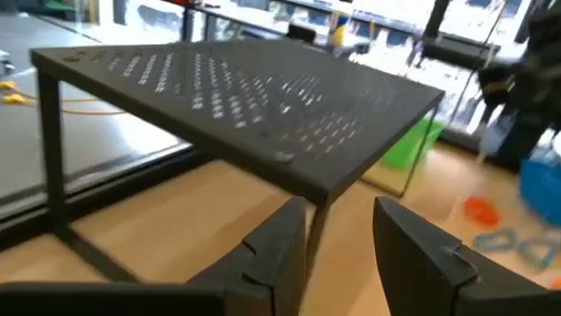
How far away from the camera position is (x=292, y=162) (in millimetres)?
169

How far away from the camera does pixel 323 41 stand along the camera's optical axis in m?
2.003

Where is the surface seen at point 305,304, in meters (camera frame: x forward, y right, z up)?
(0.291, 0.021, -0.118)

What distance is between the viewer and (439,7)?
1.134 metres

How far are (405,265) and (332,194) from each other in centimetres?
7.8

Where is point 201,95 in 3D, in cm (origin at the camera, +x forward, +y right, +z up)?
(22.8, -4.9, 3.9)

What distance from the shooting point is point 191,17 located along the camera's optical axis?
2784mm

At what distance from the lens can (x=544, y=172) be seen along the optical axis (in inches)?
20.32

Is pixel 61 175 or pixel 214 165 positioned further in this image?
pixel 214 165

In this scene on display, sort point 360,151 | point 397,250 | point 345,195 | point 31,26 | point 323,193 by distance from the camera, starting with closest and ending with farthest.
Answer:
1. point 397,250
2. point 323,193
3. point 360,151
4. point 345,195
5. point 31,26

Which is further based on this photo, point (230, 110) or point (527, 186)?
point (527, 186)

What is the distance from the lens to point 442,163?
60.8 cm

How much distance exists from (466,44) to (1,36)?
4118 millimetres

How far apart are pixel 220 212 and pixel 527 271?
34.1 cm

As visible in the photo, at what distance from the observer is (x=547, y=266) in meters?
0.389

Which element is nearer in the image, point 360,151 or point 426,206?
point 360,151

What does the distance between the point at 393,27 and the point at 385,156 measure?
2.642 metres

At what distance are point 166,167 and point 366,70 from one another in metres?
0.257

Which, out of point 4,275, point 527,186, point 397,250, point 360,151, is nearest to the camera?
point 397,250

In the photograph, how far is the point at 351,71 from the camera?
38.6cm

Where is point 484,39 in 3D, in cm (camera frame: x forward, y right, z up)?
(113.7, 68.1, 39.6)

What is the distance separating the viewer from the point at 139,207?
36.6 centimetres

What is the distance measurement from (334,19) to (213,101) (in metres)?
1.976
